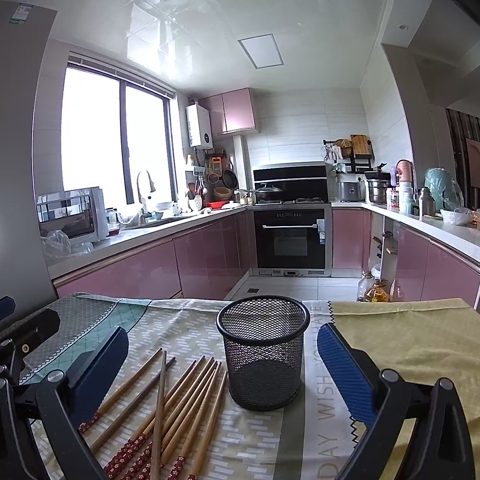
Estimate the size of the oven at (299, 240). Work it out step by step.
Actual size ≈ 79.9 cm
Edges: (255, 240), (331, 240)
Size in pixels = 331 − 255 = 76 px
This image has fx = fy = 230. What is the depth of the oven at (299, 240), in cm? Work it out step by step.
Depth = focal length × actual size / size in pixels = 230 × 79.9 / 76 = 241.8 cm
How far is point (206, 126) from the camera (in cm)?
242.3
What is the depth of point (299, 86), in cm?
212.0
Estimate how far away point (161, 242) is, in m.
1.147
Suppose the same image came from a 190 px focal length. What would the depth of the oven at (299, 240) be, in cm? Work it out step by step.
Depth = focal length × actual size / size in pixels = 190 × 79.9 / 76 = 199.8 cm
